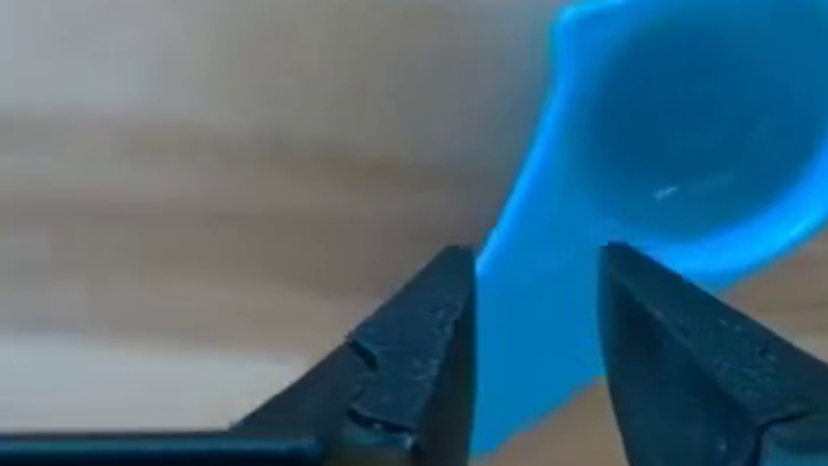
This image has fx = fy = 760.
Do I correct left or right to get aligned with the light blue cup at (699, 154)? Right
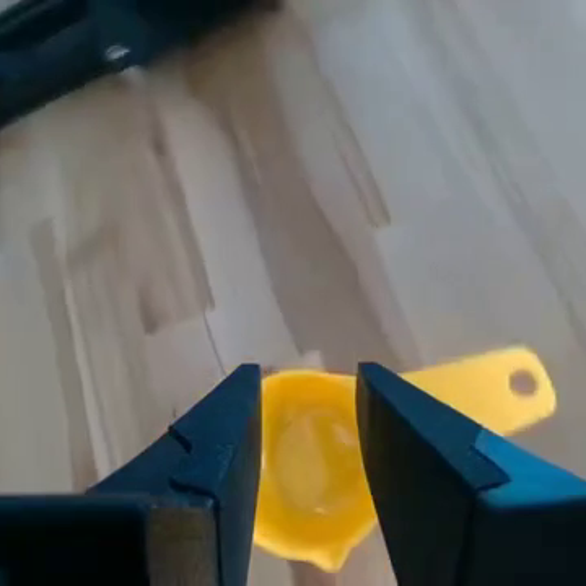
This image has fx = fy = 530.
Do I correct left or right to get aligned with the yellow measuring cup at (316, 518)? Right
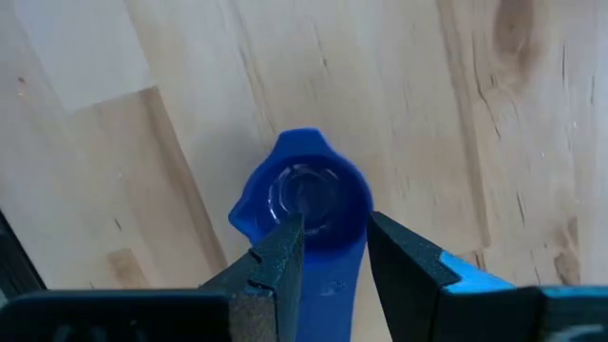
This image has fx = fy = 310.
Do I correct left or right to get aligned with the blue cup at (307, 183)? Left
